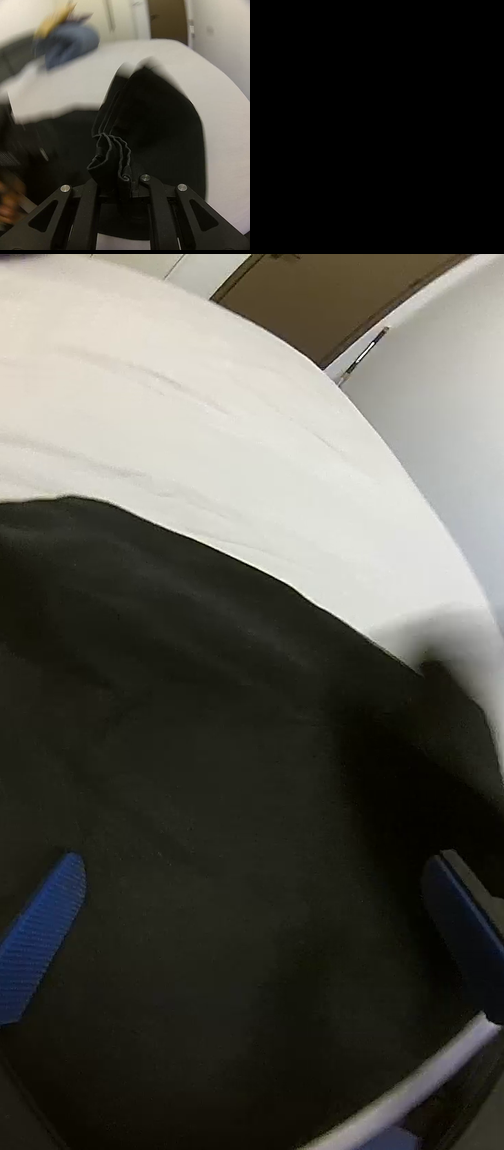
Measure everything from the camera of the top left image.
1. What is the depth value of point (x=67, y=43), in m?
approx. 0.69m
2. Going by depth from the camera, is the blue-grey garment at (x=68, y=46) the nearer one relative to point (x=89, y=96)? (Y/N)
N
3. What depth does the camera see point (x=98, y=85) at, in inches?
approx. 17in
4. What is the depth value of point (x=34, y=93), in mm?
approx. 530mm
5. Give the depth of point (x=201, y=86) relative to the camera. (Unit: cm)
approx. 32cm
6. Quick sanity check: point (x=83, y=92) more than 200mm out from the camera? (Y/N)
Y
